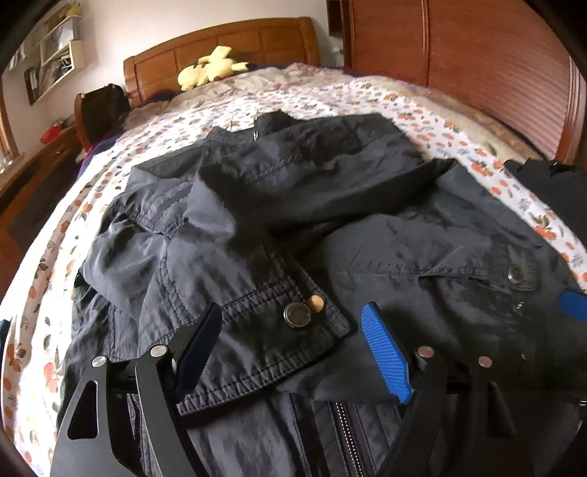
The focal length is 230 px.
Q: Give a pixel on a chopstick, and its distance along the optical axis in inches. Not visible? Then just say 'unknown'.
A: unknown
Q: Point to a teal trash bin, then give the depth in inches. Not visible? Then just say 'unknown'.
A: unknown
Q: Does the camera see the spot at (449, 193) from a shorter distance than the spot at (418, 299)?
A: No
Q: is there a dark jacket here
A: Yes
